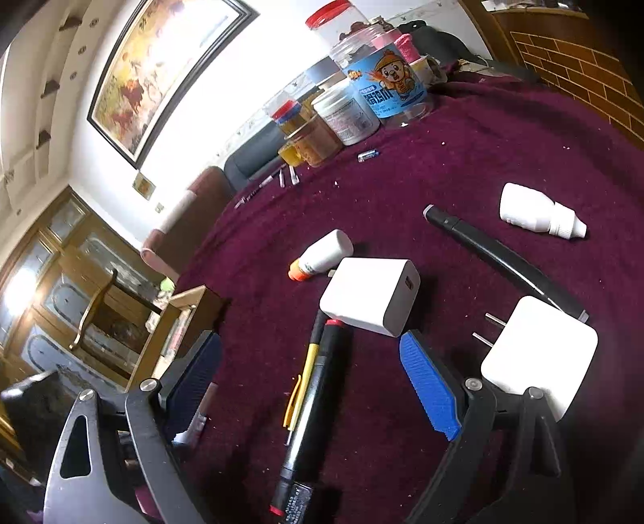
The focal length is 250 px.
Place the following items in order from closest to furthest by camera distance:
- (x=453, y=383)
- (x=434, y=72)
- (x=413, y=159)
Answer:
(x=453, y=383) < (x=413, y=159) < (x=434, y=72)

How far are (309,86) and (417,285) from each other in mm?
1672

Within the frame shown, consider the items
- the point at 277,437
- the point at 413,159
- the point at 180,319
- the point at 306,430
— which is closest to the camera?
the point at 306,430

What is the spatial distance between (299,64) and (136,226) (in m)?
2.751

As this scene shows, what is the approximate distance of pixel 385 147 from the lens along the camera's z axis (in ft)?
1.046

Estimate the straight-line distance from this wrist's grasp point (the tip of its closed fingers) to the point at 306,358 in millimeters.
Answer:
68

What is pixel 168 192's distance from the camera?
7.205 feet

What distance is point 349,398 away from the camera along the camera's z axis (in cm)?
13.9

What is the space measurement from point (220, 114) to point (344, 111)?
1656mm

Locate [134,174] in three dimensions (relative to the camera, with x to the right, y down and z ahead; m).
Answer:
(-1.870, -0.954, 2.044)

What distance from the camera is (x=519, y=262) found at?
10.2cm

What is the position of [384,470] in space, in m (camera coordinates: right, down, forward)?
(0.040, 0.110, 0.093)

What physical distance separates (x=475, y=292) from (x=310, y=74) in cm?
51.6

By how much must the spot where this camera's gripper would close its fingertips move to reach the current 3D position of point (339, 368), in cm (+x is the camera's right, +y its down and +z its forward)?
(2.0, 3.4, 2.8)

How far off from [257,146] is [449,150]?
1527mm

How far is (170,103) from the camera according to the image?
4.792ft

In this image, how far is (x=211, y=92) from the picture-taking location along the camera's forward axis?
1414mm

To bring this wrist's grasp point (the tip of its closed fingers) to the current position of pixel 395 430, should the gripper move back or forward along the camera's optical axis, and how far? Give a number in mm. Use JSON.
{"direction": "back", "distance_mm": 22}

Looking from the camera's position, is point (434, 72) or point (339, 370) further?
point (434, 72)

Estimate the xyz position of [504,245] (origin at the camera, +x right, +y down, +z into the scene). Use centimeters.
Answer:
(11.8, -1.1, 11.5)

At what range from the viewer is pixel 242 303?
0.314 m

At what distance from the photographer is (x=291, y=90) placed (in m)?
1.366

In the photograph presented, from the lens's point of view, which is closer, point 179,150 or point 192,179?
point 179,150

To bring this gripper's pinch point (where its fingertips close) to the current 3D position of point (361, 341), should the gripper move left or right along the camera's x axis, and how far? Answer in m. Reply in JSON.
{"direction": "right", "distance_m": 0.035}

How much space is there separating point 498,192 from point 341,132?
0.316 m

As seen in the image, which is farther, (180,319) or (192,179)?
(192,179)

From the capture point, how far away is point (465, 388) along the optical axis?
0.064 meters
